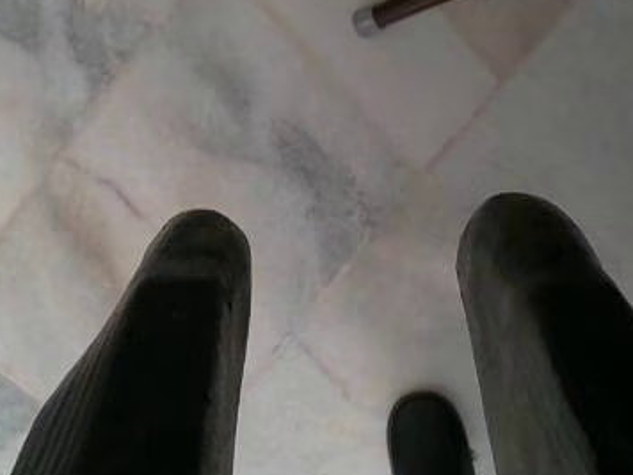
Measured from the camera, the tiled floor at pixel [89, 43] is 0.687 m away.
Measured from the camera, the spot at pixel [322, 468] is 0.660 m away.
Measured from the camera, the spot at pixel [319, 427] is 0.661 m away.
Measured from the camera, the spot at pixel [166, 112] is 0.680 m away.
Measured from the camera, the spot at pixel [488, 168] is 0.656 m away.
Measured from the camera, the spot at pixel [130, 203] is 0.680 m away.
